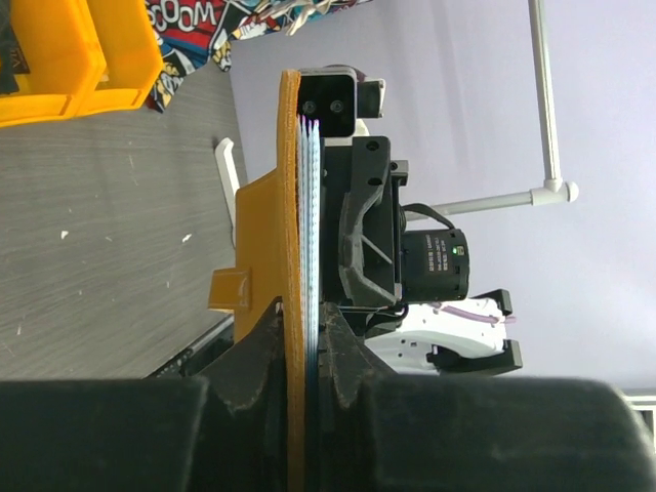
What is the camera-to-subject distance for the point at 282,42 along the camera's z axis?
2.871 feet

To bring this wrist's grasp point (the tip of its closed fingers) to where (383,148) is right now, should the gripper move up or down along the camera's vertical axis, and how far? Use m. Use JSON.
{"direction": "up", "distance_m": 0.075}

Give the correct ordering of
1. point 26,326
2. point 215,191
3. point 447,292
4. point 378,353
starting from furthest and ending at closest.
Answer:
point 215,191
point 378,353
point 26,326
point 447,292

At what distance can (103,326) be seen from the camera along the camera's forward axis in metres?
0.472

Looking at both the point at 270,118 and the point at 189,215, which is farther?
the point at 270,118

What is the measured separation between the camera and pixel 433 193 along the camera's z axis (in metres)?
0.880

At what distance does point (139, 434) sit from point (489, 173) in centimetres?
89.6

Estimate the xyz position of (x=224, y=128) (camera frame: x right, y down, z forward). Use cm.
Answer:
(-19.7, -22.4, 83.8)

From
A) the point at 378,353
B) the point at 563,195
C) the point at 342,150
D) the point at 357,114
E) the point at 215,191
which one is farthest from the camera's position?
the point at 215,191

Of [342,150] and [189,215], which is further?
[189,215]

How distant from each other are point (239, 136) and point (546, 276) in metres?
0.671

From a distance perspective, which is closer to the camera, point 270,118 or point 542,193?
point 542,193

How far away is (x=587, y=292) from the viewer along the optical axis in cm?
86.3

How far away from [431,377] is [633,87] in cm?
96.1

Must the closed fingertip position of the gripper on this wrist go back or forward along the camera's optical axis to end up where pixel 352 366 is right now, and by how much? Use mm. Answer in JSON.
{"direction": "back", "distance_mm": 65}

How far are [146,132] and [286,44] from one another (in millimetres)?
409

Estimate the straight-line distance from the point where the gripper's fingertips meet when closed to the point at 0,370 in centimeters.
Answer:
34.4

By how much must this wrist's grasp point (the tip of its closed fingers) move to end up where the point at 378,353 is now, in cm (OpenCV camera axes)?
(7.5, 12.2, 43.6)

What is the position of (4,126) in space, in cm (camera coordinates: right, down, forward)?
(-29.2, -10.8, 38.3)

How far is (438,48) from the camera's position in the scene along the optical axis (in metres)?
0.827

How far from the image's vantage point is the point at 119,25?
1.611 ft

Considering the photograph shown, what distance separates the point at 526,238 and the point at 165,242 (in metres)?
0.658

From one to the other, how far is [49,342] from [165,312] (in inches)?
7.44

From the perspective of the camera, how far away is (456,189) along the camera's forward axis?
34.27 inches

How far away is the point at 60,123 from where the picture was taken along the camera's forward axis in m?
0.448

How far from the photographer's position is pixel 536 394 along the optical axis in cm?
3.3

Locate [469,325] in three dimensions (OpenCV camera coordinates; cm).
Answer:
(15.0, 8.4, 47.6)
